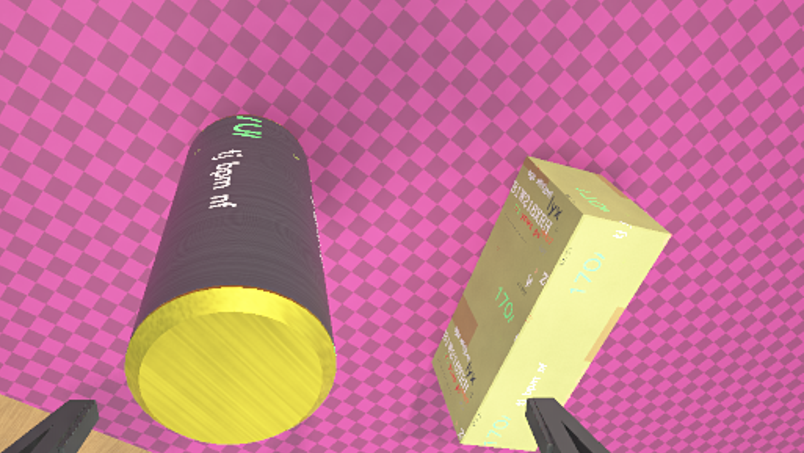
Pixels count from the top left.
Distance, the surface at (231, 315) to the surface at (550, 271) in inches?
5.8 inches
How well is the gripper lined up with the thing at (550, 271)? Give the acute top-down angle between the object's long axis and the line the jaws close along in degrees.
73°
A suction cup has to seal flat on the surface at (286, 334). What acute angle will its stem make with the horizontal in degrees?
88°
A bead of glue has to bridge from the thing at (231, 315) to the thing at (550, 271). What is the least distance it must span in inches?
3.8 inches
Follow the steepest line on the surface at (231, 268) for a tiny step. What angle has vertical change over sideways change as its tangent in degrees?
90°
